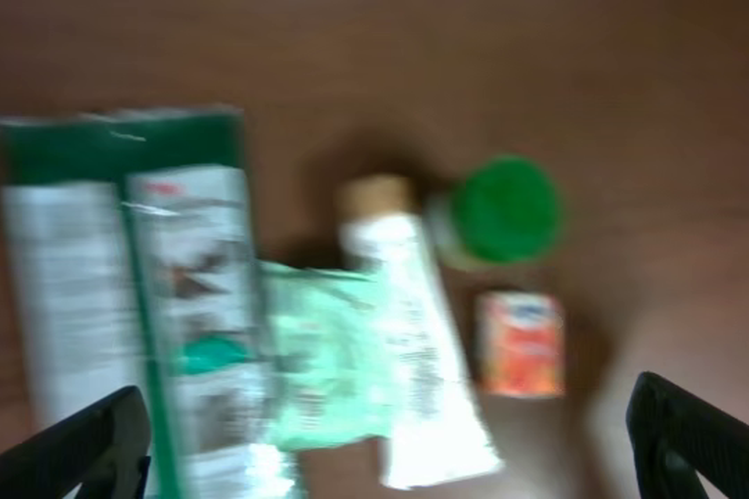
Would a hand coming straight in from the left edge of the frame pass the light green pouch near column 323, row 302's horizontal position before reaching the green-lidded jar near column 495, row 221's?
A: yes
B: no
A: yes
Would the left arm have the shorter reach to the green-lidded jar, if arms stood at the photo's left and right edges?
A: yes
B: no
B: no
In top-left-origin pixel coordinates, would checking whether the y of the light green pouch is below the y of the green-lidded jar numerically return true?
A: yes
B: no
B: no
